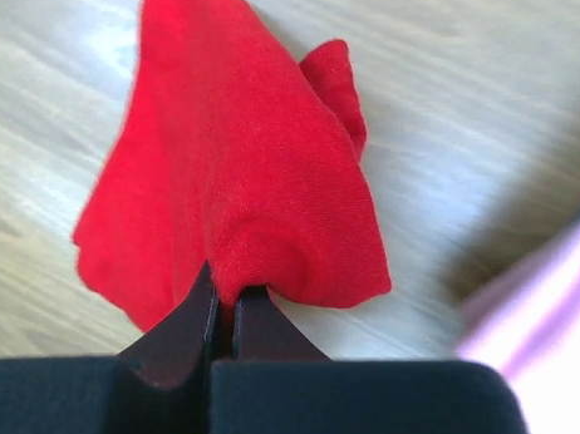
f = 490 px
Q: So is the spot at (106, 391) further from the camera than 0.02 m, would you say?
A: yes
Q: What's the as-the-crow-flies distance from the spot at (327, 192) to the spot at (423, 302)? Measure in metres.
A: 0.207 m
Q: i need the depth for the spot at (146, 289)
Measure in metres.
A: 0.300 m
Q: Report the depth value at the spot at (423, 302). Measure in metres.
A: 0.307 m
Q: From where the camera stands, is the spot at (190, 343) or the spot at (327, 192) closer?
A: the spot at (190, 343)
